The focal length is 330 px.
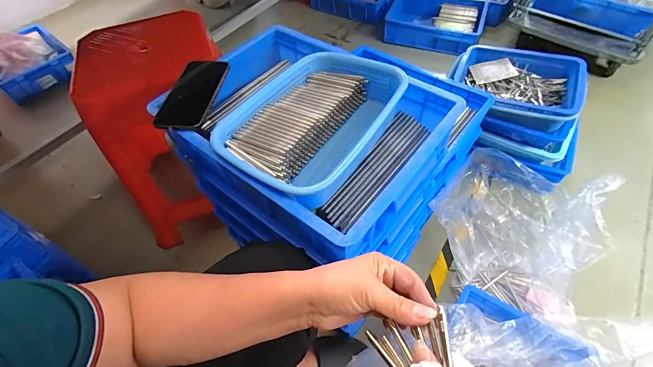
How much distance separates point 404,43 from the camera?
1.468 m

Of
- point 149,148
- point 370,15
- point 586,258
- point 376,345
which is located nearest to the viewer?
point 376,345

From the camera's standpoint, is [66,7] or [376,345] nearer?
[376,345]

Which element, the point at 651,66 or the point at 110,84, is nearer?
the point at 110,84

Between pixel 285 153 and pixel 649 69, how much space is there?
5.086ft

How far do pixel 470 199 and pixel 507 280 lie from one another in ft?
0.733

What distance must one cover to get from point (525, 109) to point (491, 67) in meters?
0.184

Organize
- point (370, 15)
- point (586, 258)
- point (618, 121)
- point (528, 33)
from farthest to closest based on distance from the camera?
point (370, 15)
point (528, 33)
point (618, 121)
point (586, 258)

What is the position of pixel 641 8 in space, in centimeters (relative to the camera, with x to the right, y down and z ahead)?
(105.3, -58.6, 108.7)

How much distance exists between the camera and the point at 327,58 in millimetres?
575

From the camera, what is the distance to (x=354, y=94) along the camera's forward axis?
0.561m

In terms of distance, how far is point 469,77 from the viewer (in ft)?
3.222

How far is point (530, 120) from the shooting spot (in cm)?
84.2

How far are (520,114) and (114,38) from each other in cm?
98.5

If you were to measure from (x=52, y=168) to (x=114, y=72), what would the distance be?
0.757m

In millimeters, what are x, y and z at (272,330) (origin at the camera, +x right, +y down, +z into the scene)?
(-53, 143, 316)

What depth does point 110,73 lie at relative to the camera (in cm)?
64.0

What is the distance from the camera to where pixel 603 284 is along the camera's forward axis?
0.797 m

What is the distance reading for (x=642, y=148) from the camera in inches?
41.25

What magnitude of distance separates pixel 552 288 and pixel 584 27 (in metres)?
1.032

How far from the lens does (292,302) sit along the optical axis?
30.1cm

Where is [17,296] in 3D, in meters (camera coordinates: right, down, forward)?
(-0.219, 0.080, 0.231)

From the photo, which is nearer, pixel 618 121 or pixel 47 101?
pixel 618 121
